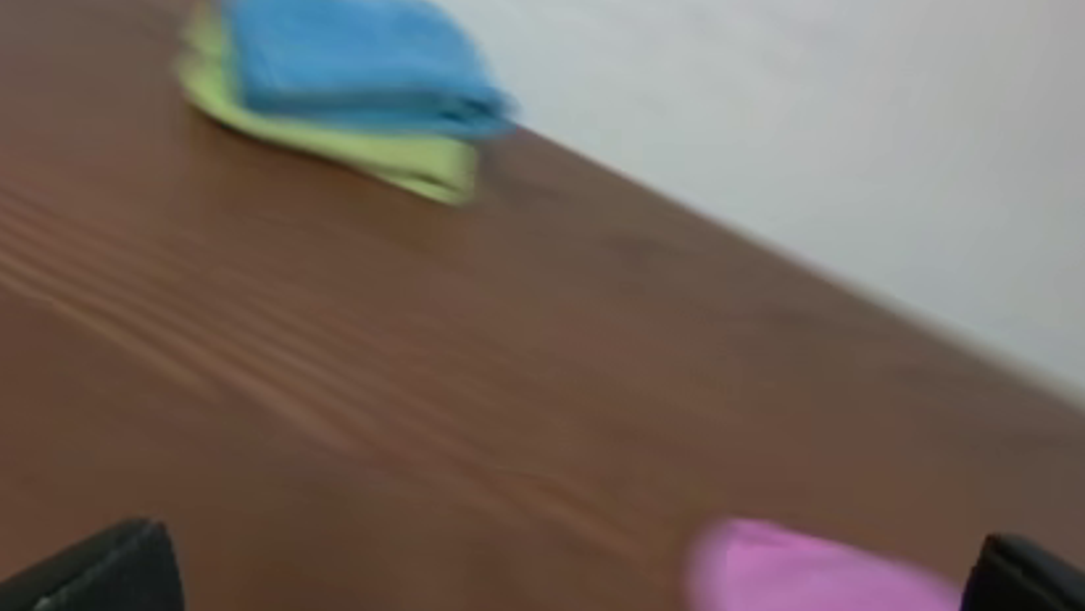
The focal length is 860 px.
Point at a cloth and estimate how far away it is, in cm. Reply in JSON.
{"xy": [356, 56], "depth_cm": 46.1}
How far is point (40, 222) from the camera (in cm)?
34.2
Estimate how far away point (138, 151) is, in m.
0.41
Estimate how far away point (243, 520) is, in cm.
27.8
